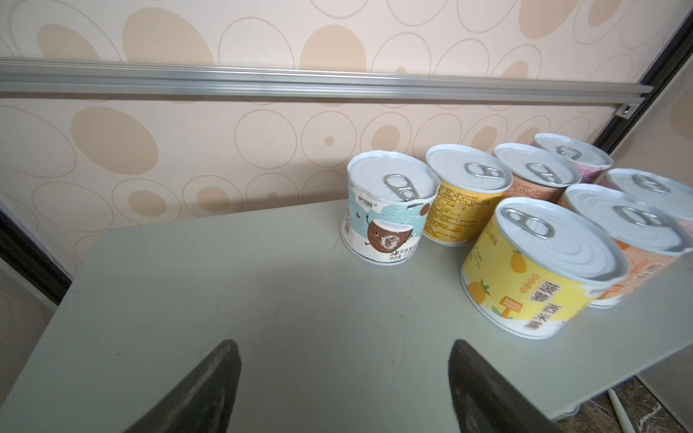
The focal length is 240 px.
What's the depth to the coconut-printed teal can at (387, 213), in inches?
6.8in.

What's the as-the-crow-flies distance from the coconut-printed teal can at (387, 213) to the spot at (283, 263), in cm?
9.2cm.

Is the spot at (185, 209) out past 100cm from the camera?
No.

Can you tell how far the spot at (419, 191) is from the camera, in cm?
18.4cm.

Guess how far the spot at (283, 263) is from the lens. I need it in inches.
7.7in.

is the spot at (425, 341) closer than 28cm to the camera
Yes.

